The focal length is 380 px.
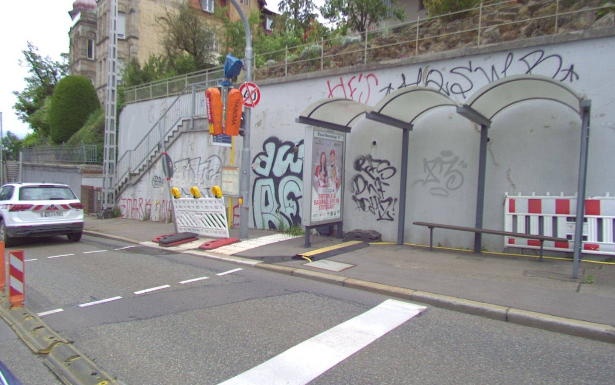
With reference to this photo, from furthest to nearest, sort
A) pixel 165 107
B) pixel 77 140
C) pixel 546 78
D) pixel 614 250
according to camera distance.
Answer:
1. pixel 77 140
2. pixel 165 107
3. pixel 614 250
4. pixel 546 78

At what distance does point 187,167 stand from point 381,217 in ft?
24.3

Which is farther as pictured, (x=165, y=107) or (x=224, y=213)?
(x=165, y=107)

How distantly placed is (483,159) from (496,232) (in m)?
1.48

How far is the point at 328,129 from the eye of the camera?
8195 mm

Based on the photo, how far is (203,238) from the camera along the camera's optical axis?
9.94 meters

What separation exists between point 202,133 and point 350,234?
260 inches

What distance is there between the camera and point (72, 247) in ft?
31.6

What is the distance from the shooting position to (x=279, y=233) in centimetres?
1016

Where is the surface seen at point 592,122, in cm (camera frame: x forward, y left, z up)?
(505, -374, 89)

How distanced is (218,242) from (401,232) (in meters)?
4.38

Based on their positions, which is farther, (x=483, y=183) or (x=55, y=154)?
(x=55, y=154)

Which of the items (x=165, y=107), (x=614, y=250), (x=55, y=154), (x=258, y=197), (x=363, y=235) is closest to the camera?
(x=614, y=250)

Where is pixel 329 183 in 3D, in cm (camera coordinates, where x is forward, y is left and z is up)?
(833, -49, 20)

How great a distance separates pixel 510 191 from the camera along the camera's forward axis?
7.06 metres

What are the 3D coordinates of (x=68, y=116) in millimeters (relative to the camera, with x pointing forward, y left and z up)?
(22017, 14309, 4427)

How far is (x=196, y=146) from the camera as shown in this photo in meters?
12.6

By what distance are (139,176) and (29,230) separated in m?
6.70

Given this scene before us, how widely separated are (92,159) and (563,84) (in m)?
20.1

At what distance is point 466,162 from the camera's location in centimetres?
751

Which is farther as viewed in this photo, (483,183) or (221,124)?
(221,124)

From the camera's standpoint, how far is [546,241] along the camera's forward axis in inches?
264

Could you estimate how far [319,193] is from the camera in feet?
26.1
